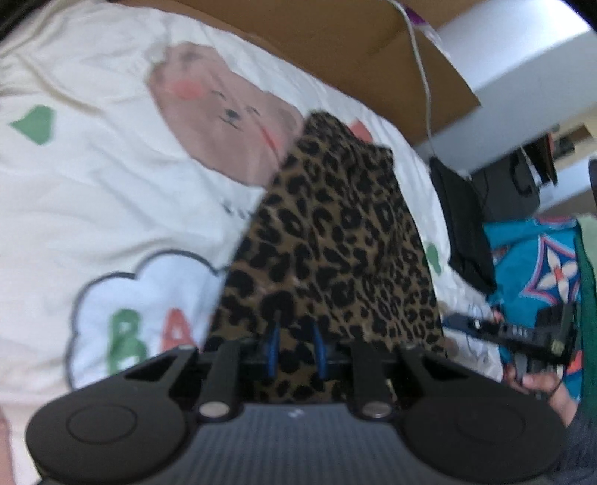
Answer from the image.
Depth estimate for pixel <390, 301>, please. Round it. 28 centimeters or so.
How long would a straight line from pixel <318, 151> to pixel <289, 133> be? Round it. That's roughly 6 centimeters.
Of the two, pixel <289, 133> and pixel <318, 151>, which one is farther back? Pixel <289, 133>, I'd say.
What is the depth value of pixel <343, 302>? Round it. About 23 centimeters.
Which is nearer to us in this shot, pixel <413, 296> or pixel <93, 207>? Pixel <93, 207> sits closer.
